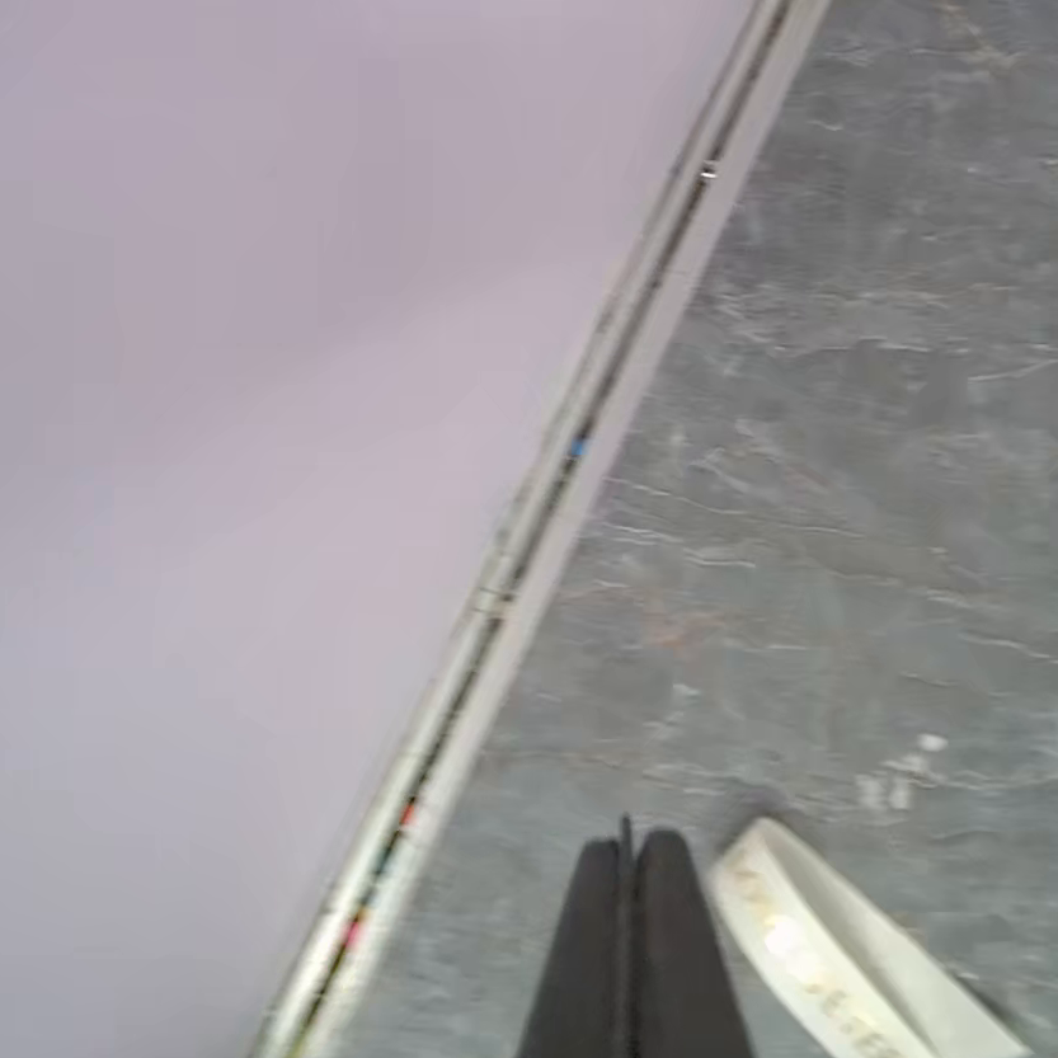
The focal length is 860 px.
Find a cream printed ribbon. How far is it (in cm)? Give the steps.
Location: (860, 982)
Endpoints: (828, 1051), (934, 960)
Span in pixels = √((934 - 828)² + (1051 - 960)²) = 140 px
Real span ≈ 4.8 cm
Depth = focal length × real span / span in pixels = 860 × 4.8 / 140 = 29.5 cm
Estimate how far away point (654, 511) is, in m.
0.38
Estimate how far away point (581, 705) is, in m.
0.36
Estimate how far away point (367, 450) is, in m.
0.30
